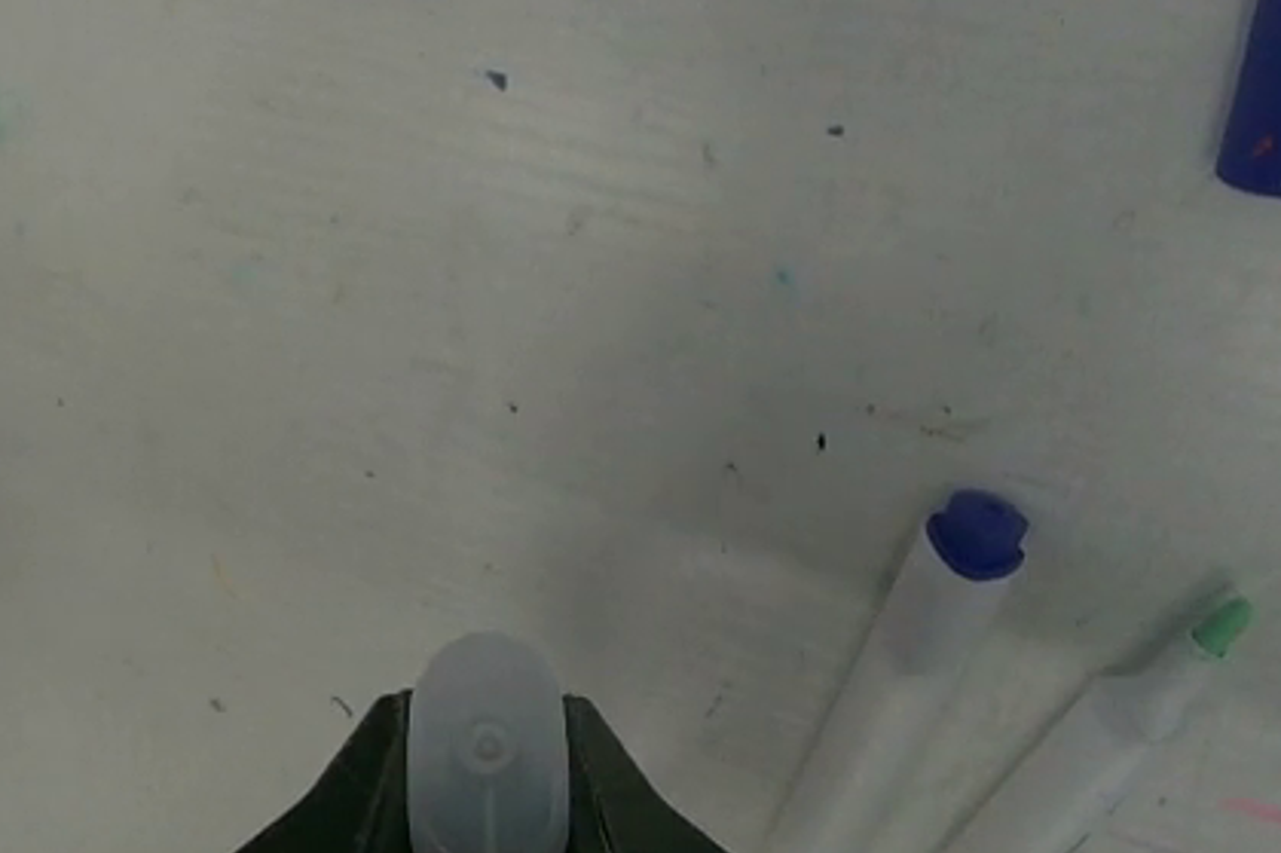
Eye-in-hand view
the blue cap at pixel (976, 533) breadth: 1.2 cm
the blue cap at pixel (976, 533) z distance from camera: 15.6 cm
